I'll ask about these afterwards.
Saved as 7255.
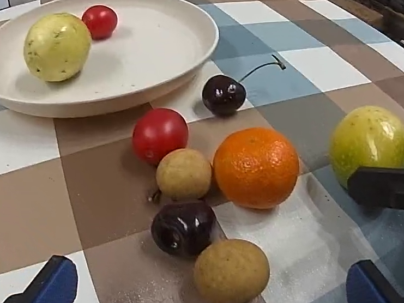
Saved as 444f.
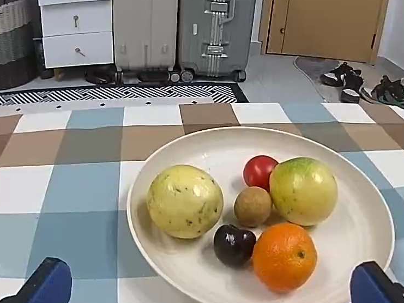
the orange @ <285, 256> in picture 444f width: 4.9 centimeters
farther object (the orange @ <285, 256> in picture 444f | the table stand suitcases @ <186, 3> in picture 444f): The table stand suitcases
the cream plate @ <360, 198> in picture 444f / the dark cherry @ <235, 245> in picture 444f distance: 15.0 centimeters
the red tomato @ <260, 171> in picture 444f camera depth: 31.4 centimeters
